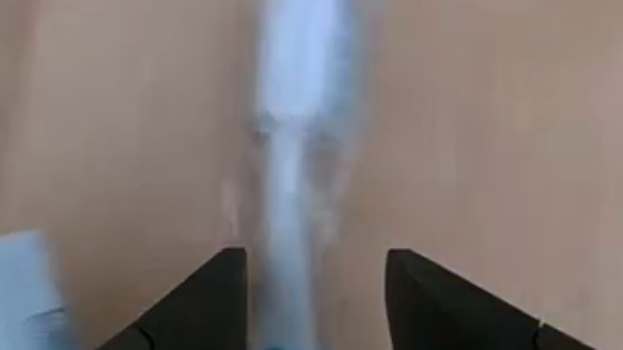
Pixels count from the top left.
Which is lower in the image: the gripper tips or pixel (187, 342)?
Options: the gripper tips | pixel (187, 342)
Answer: pixel (187, 342)
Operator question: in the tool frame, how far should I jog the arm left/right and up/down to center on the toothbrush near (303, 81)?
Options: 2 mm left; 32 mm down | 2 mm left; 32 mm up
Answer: 2 mm left; 32 mm up
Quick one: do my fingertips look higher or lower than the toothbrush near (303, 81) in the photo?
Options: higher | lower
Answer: lower
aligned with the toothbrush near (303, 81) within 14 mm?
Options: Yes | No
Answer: No
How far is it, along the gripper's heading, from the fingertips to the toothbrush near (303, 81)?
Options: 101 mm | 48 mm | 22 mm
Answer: 22 mm
